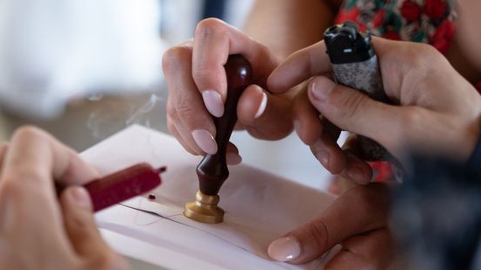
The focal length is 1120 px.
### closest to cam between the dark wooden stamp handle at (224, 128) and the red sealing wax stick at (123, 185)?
The red sealing wax stick.

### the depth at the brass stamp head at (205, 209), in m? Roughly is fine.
0.66 m.

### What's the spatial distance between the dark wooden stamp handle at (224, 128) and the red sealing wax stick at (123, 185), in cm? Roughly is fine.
11 cm.

